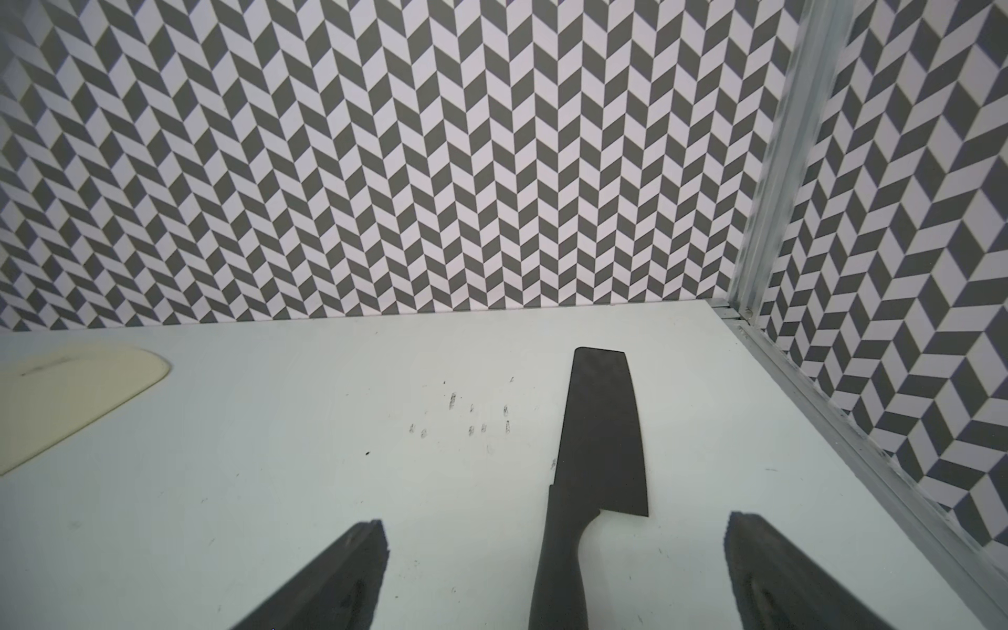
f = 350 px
How wide is the blade at pixel 600,460, so I know how far to open the claw (millimeters)? Write numbers in words.

sixty-one millimetres

How far off is the cream cutting board at pixel 100,373 from whoever took this picture (millimeters)? Write numbers in words.

three hundred eighty-two millimetres

